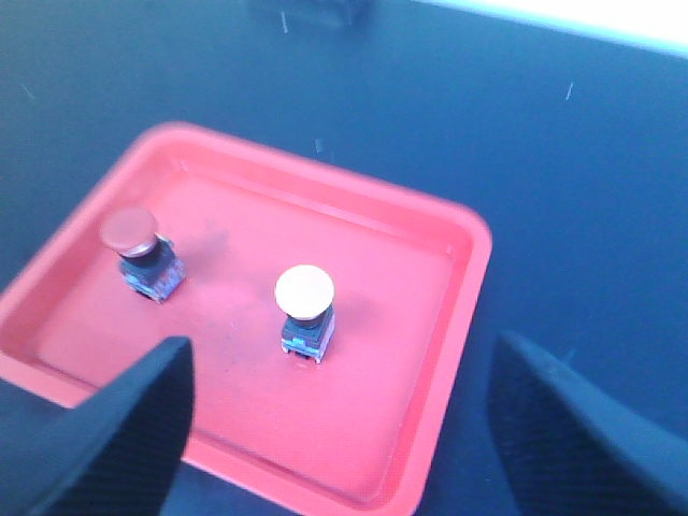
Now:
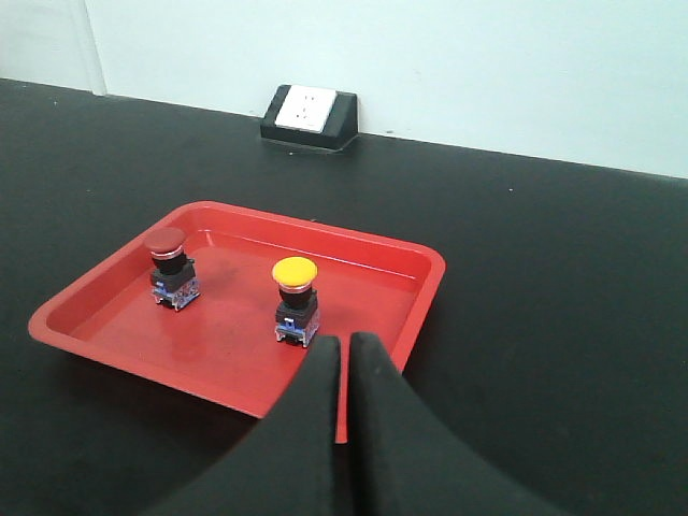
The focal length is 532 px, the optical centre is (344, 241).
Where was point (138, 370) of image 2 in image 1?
hidden
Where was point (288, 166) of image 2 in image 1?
[282, 49]
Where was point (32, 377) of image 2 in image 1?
out of view
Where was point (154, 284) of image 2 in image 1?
[125, 275]
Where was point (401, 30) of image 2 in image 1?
out of view
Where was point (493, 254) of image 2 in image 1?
[545, 208]
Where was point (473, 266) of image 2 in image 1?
[520, 228]
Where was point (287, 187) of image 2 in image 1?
[283, 88]
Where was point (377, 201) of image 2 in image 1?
[399, 115]
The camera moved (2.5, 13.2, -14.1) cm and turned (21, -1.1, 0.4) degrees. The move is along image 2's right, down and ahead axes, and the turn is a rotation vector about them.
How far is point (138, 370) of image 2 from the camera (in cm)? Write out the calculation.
Same point in image 1: hidden, so can't triangulate
Depth ≈ 42.5 cm
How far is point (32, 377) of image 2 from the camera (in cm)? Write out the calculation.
Same point in image 1: out of view, so can't triangulate
Depth ≈ 45.9 cm
